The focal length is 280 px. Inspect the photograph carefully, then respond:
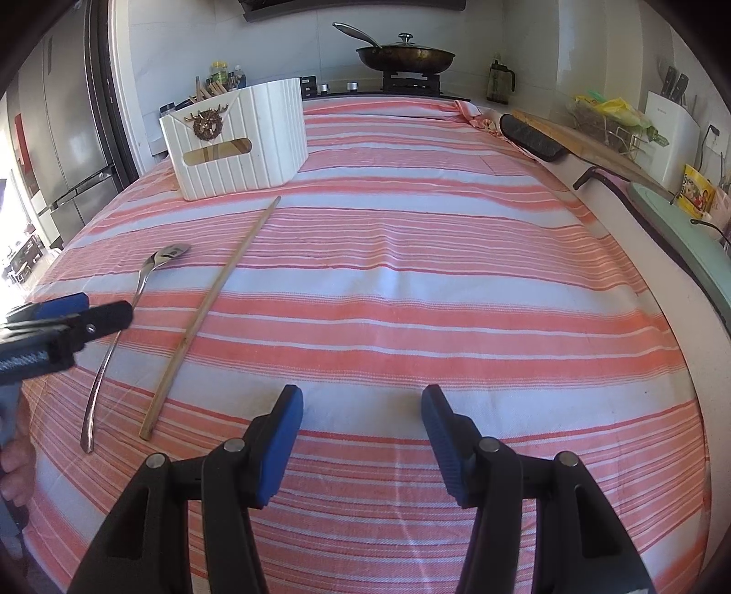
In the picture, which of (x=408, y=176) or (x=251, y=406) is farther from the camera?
(x=408, y=176)

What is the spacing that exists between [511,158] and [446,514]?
1.454 ft

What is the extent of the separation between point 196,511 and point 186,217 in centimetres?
29.1

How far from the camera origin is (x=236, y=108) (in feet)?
0.672

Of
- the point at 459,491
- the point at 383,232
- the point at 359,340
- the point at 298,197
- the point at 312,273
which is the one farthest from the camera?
the point at 298,197

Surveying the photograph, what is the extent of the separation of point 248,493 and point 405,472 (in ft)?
0.215

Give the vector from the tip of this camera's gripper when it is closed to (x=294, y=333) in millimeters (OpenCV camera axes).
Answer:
(-37, -27, 20)

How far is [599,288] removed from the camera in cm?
16.0

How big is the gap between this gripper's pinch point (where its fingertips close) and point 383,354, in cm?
2.2

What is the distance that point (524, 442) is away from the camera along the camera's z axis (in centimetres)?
10.2

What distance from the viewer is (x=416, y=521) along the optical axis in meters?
0.086

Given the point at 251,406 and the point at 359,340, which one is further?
the point at 359,340

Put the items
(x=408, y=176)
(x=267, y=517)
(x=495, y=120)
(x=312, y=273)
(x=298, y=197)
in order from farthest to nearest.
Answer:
1. (x=495, y=120)
2. (x=408, y=176)
3. (x=298, y=197)
4. (x=312, y=273)
5. (x=267, y=517)

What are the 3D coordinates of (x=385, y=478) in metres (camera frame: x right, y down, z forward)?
(0.010, 0.065, 0.099)

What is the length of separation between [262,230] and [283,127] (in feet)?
0.433

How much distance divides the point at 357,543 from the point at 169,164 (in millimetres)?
747

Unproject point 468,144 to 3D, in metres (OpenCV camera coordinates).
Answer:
(0.179, -0.285, 0.379)

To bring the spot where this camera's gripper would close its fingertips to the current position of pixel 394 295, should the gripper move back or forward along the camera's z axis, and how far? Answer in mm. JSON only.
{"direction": "forward", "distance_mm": 36}

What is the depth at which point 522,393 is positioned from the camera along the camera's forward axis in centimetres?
11.8

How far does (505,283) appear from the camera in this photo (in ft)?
0.549

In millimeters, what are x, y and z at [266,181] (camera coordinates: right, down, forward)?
(-105, -149, 275)

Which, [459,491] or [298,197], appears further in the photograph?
[298,197]

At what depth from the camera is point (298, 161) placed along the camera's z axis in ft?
0.999

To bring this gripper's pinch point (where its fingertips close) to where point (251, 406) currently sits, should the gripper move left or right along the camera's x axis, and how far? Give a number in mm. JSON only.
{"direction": "left", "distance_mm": 53}

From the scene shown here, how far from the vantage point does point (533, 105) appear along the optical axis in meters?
0.586

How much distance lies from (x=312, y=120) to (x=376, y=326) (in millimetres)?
597

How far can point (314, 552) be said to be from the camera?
7.7 cm
